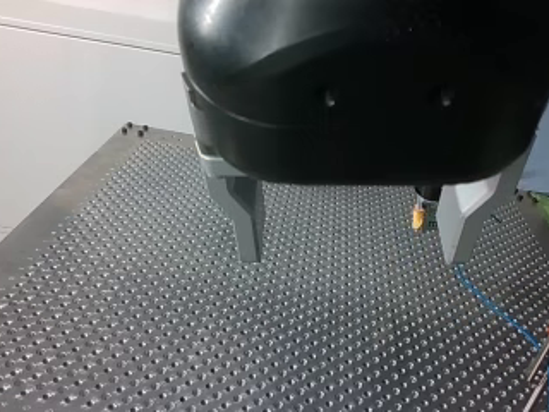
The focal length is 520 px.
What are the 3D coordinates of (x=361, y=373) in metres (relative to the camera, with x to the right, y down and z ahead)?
(0.093, 0.180, 0.552)

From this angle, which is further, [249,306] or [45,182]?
[45,182]

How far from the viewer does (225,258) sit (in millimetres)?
705

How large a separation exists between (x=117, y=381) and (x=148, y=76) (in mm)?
1131

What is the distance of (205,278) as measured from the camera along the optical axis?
0.662 m

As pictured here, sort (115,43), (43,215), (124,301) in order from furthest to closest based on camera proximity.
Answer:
(115,43)
(43,215)
(124,301)

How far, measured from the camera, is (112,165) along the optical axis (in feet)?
2.934

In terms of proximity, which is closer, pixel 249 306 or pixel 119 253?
pixel 249 306

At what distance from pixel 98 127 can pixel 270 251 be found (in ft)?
3.428

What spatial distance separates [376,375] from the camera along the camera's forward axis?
551 mm

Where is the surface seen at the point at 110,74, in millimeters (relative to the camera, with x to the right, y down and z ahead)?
(-452, -364, 1507)

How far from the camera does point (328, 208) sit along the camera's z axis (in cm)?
86.0

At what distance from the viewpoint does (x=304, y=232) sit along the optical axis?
787mm

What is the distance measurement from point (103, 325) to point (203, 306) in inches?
4.29

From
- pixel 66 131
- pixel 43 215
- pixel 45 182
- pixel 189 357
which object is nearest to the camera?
pixel 189 357

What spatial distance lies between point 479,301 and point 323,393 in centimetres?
28.8

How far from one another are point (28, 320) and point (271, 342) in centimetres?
25.7

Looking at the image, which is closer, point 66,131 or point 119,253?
point 119,253

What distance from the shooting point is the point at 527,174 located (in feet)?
3.486

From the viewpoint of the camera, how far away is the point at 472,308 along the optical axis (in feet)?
2.198

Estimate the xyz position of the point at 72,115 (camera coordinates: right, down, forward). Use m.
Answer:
(-0.584, -0.261, 1.587)

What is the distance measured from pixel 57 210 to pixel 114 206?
0.074 metres

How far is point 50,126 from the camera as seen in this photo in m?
1.615
